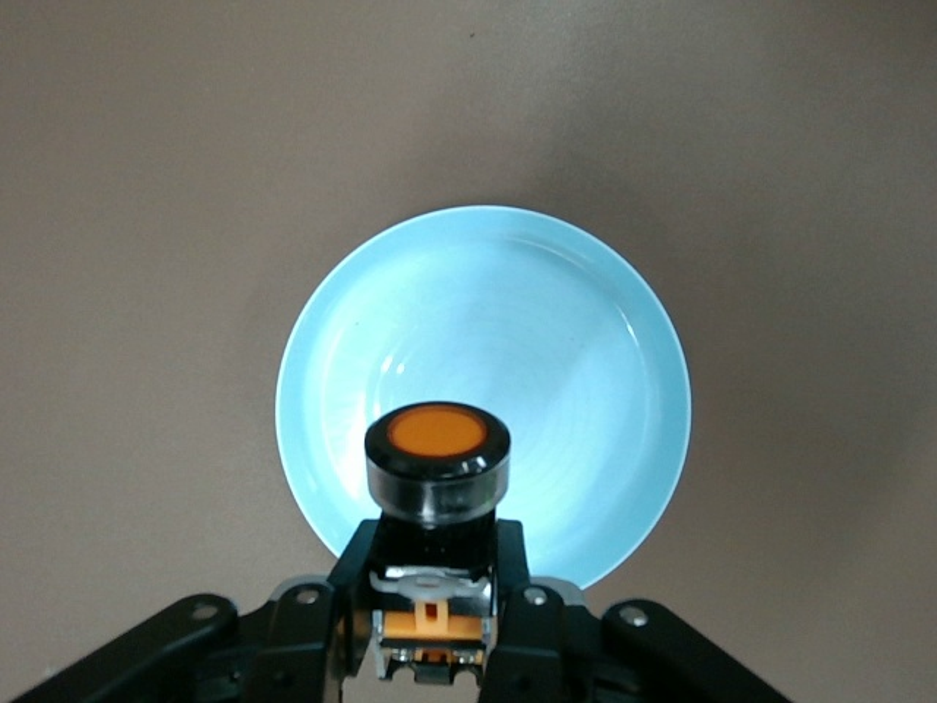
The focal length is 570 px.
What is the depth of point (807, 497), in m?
0.278
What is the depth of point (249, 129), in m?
0.255
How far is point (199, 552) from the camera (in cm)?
27.4
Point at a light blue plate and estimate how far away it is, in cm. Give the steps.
Location: (502, 311)
Opposite edges: (282, 361), (688, 416)
Apparent span = √((688 - 282)² + (416 - 361)²) = 410 px
True span ≈ 18.2 cm
Distance = focal length · true span / apparent span = 570 · 18.2 / 410 = 25.3 cm
